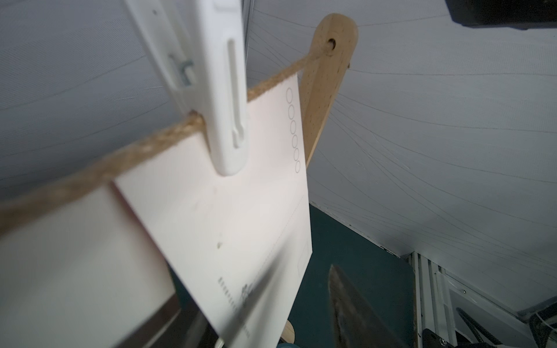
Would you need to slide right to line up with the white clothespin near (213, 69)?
No.
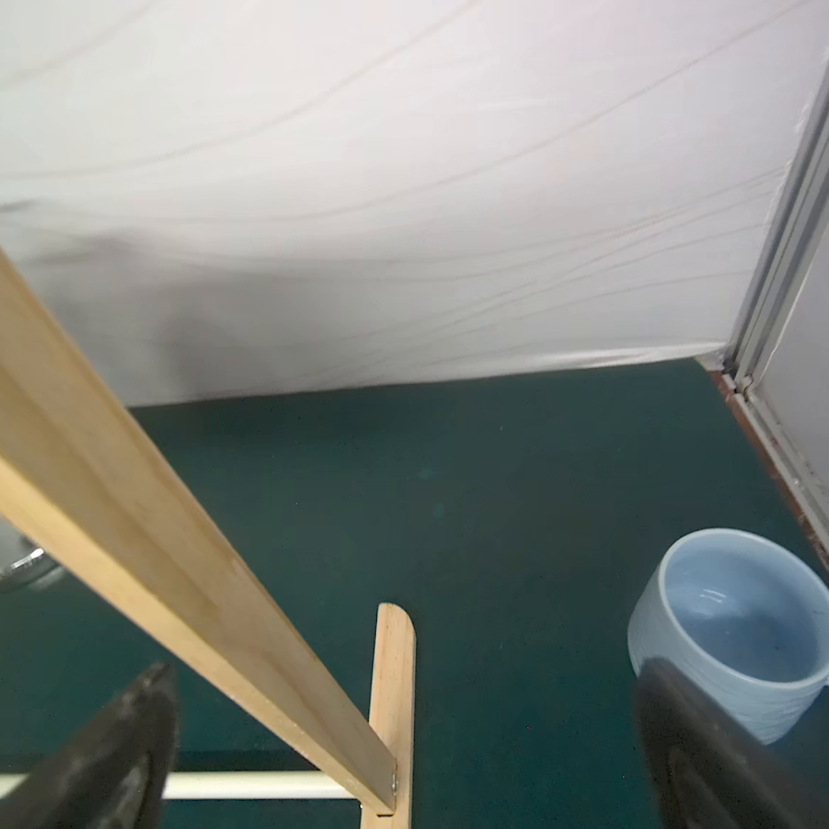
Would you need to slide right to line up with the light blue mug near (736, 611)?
Yes.
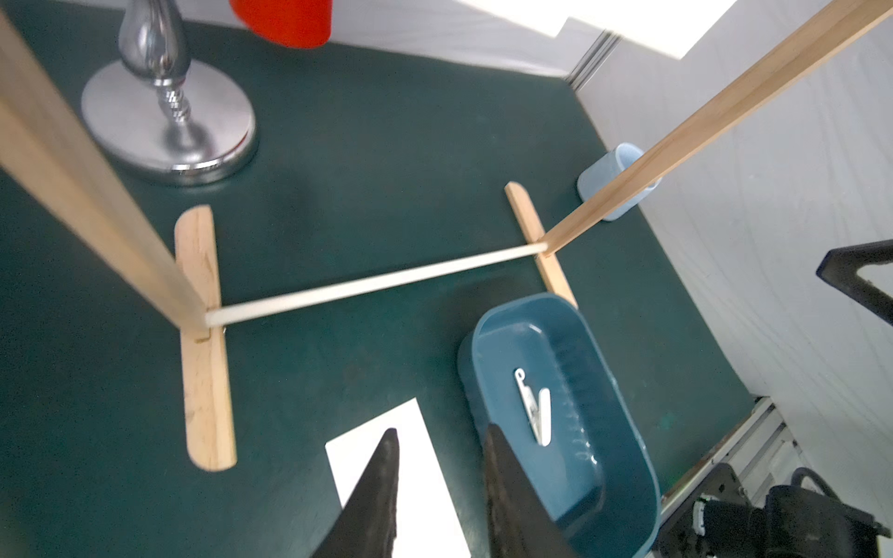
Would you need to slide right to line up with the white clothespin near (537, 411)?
Yes.
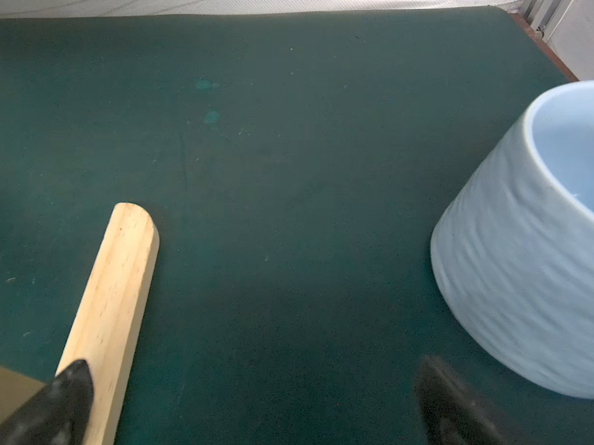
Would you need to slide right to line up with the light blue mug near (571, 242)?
Yes.
